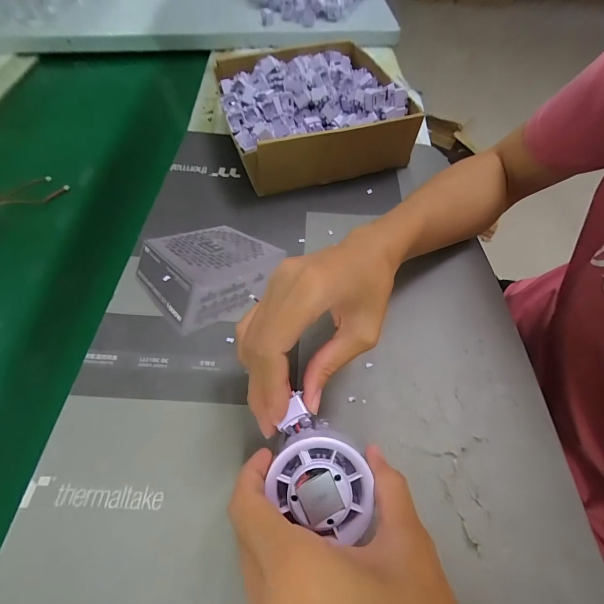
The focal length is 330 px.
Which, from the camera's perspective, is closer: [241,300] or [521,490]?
[521,490]

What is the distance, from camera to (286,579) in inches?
5.13

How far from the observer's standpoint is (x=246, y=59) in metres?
0.429

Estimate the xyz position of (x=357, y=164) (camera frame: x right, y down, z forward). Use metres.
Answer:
(0.065, -0.163, 0.385)

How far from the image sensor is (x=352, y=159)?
14.80 inches

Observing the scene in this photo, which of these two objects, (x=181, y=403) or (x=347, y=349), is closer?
(x=347, y=349)

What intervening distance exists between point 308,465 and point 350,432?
3.14 inches

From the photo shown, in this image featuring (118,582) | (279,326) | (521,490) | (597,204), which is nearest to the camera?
(279,326)

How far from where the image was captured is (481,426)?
24.9 cm

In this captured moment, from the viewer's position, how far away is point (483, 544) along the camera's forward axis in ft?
0.712

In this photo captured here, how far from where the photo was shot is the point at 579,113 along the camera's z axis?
25.9 cm

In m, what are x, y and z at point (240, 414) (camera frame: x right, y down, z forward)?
(-0.046, 0.083, 0.256)

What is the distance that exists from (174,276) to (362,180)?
9.74 inches

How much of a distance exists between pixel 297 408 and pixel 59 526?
0.543 ft

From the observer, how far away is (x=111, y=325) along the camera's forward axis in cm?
29.0

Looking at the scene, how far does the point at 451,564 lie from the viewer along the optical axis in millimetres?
213

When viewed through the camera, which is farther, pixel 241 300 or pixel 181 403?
pixel 241 300

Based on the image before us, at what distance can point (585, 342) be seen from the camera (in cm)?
30.0

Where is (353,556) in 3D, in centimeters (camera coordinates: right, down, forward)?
(2.1, 10.2, 14.1)

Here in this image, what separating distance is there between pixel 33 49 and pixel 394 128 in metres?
0.634

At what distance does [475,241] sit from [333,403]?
228mm

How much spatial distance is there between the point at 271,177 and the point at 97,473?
302 mm

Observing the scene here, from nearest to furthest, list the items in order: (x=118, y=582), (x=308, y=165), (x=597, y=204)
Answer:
(x=118, y=582) → (x=597, y=204) → (x=308, y=165)
